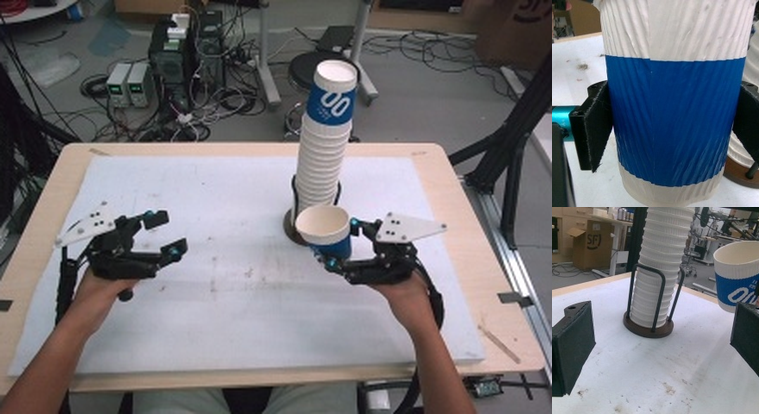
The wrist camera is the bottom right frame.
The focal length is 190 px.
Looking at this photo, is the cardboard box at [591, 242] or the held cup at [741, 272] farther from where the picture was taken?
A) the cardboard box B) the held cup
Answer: A)
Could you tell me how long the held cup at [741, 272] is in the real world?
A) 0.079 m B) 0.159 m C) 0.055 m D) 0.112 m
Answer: D)
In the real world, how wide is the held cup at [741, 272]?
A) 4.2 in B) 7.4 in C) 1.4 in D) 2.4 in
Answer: D)
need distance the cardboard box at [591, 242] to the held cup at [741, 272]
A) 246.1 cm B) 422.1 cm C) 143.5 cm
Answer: A)
